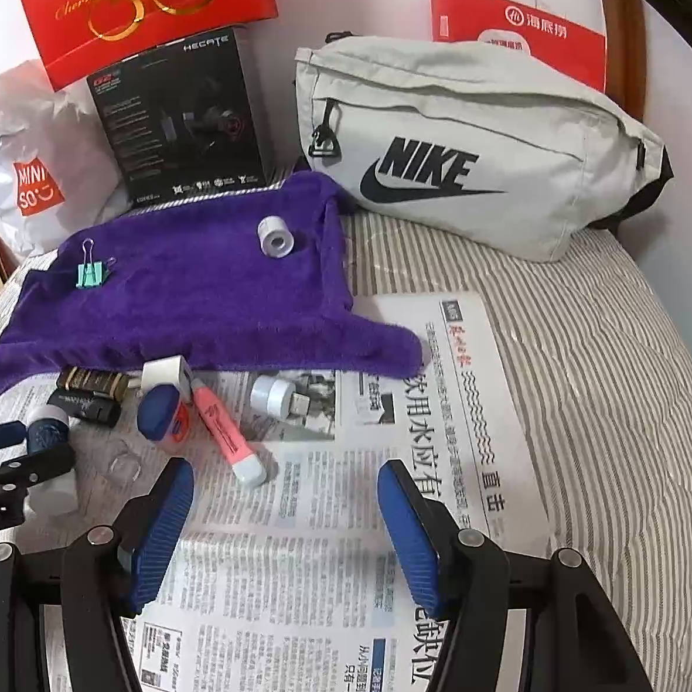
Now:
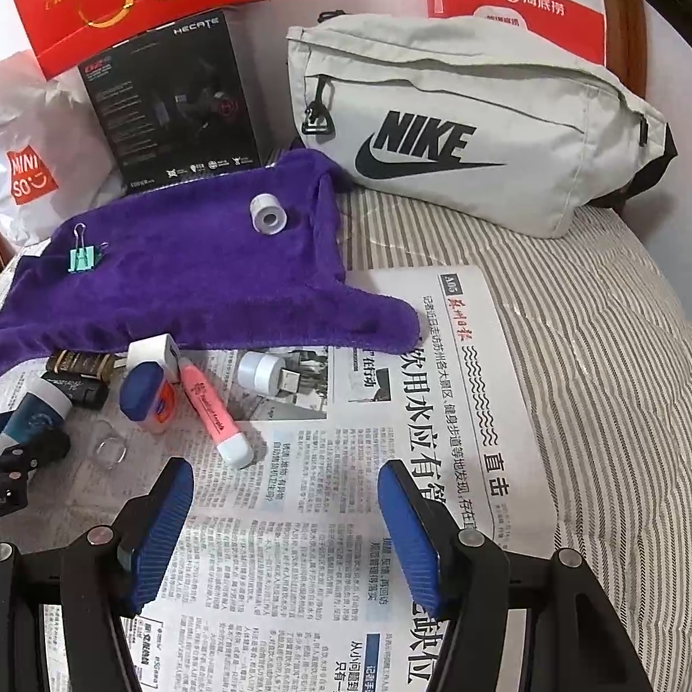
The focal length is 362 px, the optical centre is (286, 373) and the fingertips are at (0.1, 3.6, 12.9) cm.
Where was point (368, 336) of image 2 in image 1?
[373, 361]
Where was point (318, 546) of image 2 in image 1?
[329, 559]
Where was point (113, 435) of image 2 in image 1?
[127, 452]
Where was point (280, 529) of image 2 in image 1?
[293, 544]
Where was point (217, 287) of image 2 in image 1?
[225, 309]
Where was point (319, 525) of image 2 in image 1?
[329, 540]
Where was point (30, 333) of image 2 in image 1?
[40, 348]
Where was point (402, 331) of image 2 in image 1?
[405, 357]
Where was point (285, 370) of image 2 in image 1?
[295, 394]
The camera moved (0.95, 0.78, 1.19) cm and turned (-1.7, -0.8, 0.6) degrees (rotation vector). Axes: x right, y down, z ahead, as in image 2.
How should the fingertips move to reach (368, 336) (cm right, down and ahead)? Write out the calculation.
In image 1: (373, 361)
Lens distortion: too large to triangulate
Depth ≈ 21.2 cm
Right of the camera ≈ 4.9 cm
Down from the camera ≈ -2.3 cm
Offset = (right, down, depth) - fingertips = (4.9, -2.3, 21.2) - (0.1, 3.6, 12.9) = (4.8, -5.9, 8.3) cm
Is that point where the fingertips would close? no
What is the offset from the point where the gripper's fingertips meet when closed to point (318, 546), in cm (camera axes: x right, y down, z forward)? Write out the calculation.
In image 1: (329, 559)
Lens distortion: too large to triangulate
Depth ≈ 14.8 cm
Right of the camera ≈ 1.4 cm
Down from the camera ≈ 7.7 cm
Offset = (right, down, depth) - fingertips = (1.4, 7.7, 14.8) - (0.1, 3.6, 12.9) = (1.3, 4.1, 1.9) cm
Is that point where the fingertips would close? no
